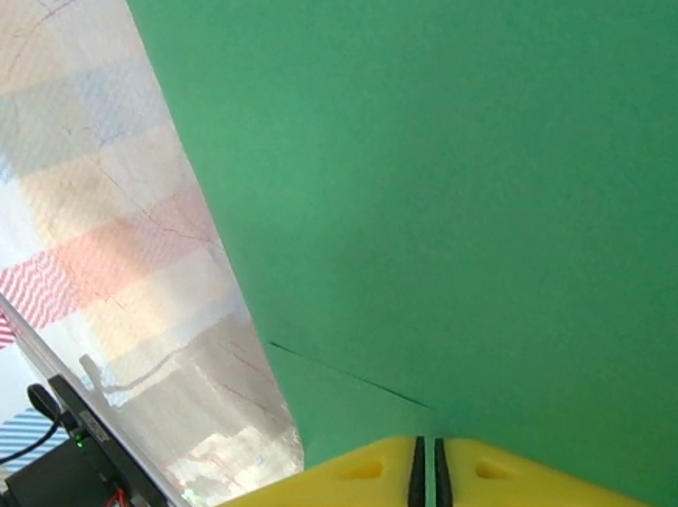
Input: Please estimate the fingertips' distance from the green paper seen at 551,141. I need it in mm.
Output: Close to 59 mm.
